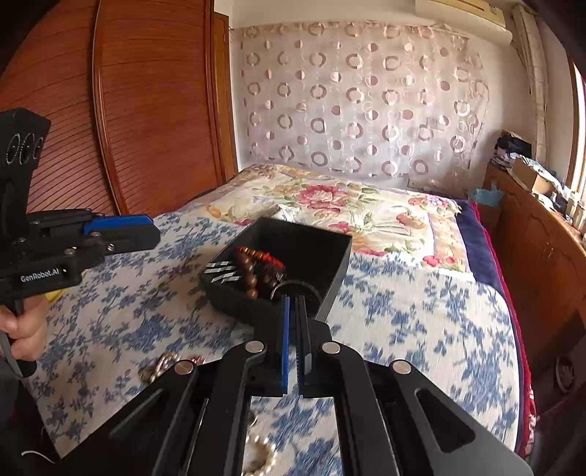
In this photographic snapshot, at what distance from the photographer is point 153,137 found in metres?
0.813

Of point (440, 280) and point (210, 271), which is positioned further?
point (440, 280)

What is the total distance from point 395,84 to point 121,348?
212.8cm

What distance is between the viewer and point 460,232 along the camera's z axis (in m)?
0.858

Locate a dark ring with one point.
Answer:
(293, 287)

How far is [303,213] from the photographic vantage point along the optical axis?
1.015 m

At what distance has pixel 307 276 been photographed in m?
0.284

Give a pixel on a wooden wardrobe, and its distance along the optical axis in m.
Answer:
(147, 110), 0.718 m

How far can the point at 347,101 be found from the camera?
62.67 inches

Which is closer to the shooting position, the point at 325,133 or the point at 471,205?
the point at 471,205

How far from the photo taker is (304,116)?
180.8 cm

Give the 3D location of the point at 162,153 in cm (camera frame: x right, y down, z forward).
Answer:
(-62.5, -45.1, 89.0)

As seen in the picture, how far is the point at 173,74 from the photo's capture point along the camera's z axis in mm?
757

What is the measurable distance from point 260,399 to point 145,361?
134 millimetres

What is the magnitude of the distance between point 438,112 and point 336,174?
113.7cm

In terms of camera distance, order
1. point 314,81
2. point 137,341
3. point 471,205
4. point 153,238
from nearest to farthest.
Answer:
point 153,238 < point 137,341 < point 471,205 < point 314,81

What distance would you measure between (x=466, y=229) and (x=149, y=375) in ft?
4.099

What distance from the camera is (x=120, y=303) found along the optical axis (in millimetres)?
249

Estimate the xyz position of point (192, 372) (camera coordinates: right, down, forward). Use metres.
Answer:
(-0.035, 0.044, 0.065)
